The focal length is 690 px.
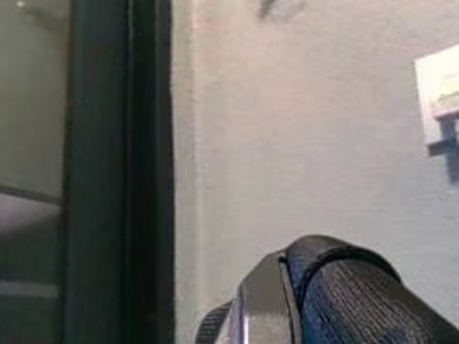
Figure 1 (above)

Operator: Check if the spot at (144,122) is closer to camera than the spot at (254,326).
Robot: no
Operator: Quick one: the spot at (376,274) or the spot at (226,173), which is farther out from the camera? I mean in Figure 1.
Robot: the spot at (226,173)
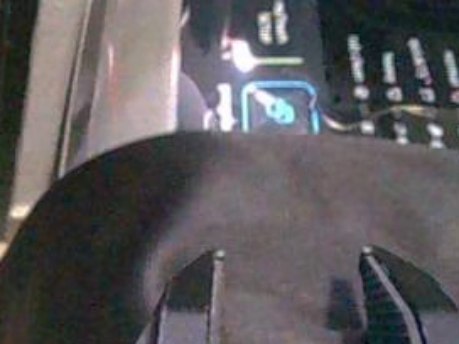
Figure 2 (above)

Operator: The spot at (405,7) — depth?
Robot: around 20.8 centimeters
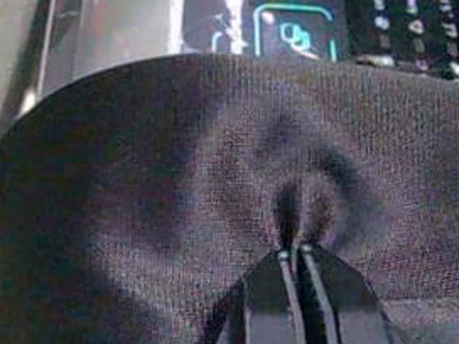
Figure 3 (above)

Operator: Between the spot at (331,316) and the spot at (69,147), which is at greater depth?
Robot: the spot at (69,147)
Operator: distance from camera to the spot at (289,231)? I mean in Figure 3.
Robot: around 11.6 centimeters
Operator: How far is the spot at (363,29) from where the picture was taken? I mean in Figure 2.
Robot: around 19.8 centimeters
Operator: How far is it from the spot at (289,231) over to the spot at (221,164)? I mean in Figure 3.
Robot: around 1.6 centimeters
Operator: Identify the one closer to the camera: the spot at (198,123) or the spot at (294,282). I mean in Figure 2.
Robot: the spot at (294,282)
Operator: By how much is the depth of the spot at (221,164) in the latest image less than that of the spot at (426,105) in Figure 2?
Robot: 7.2 centimeters
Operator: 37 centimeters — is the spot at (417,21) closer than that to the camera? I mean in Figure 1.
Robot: no
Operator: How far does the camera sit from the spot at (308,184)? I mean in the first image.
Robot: around 63.1 centimeters
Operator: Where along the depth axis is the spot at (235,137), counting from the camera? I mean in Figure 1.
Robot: around 71.7 centimeters
